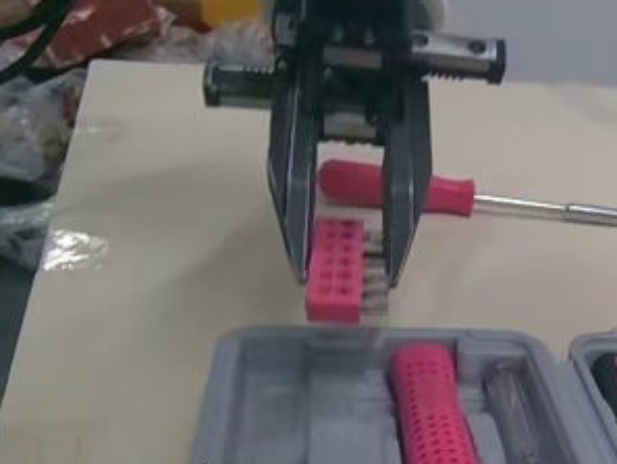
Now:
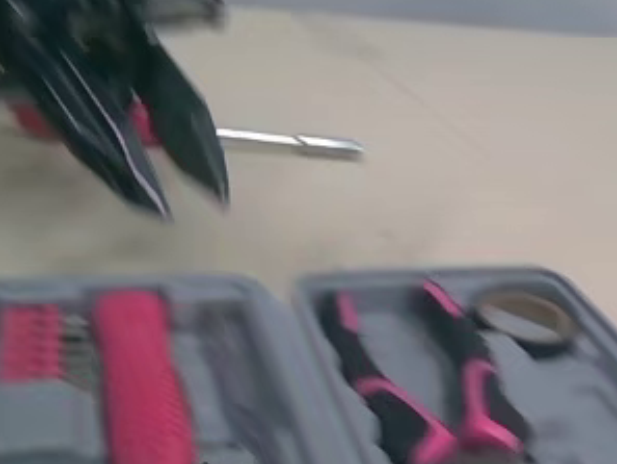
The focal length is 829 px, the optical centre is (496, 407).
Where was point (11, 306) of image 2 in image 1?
[324, 353]
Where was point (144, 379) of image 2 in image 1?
[442, 428]
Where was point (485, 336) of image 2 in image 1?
out of view
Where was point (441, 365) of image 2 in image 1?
out of view
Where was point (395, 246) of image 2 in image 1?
out of view
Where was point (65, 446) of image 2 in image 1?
out of view
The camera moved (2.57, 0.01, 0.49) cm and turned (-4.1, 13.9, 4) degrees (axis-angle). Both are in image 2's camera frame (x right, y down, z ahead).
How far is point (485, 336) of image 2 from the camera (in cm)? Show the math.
In image 1: out of view, so can't triangulate
Estimated depth ≈ 31.5 cm
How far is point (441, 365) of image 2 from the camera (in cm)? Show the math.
In image 1: out of view, so can't triangulate
Estimated depth ≈ 30.2 cm
